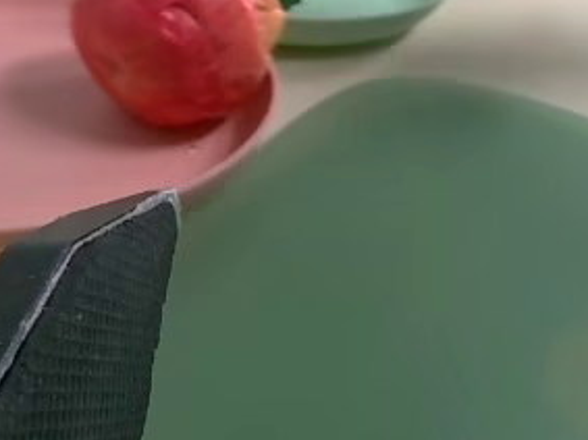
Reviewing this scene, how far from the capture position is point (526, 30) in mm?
440

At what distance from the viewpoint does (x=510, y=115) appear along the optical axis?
1.178 ft

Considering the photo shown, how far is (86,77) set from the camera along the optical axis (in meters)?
0.346

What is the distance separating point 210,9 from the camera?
0.290 meters

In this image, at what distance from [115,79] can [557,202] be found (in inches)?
6.74

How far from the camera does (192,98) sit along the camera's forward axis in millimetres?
303

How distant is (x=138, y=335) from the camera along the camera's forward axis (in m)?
0.091

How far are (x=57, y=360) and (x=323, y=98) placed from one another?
0.293 m

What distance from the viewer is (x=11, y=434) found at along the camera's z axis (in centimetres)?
6.6

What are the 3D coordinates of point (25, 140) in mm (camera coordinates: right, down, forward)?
(-97, -30, 310)

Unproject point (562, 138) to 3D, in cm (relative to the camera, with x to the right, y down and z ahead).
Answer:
(11.7, -3.6, 34.6)

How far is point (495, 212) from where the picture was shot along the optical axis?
29.8cm

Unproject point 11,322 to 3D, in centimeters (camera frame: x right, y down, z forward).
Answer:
(-2.3, 0.8, 7.0)

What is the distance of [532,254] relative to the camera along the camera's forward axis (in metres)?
0.281
